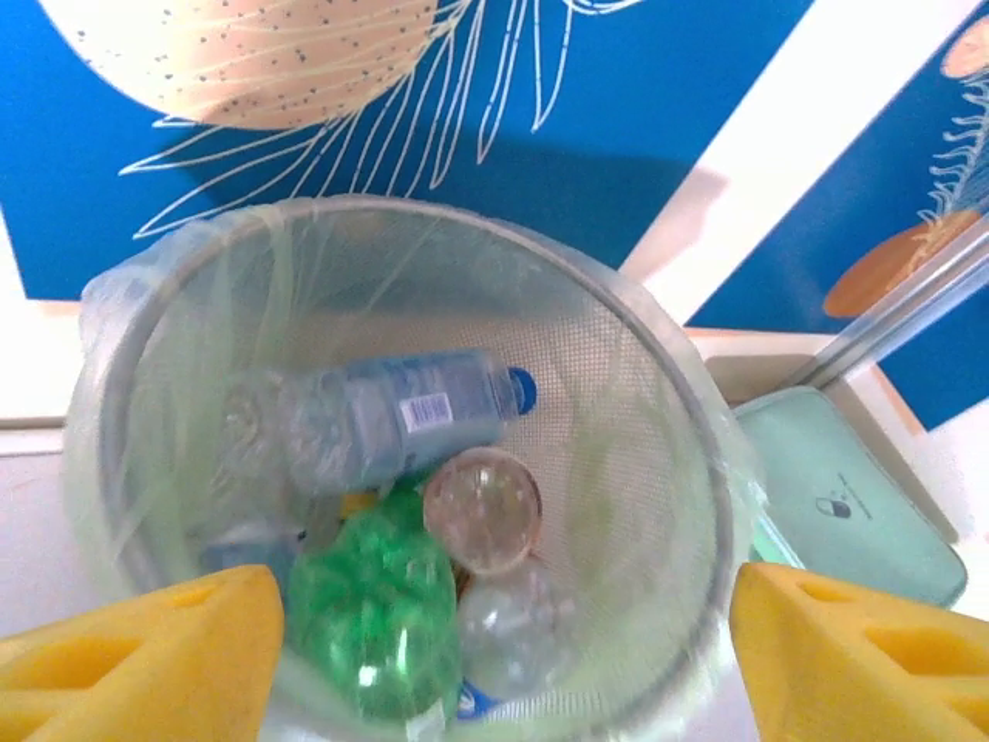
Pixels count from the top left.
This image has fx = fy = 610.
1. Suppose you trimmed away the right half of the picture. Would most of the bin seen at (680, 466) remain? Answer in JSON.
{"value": "no"}
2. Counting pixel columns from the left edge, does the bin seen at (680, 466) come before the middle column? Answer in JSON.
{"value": "no"}
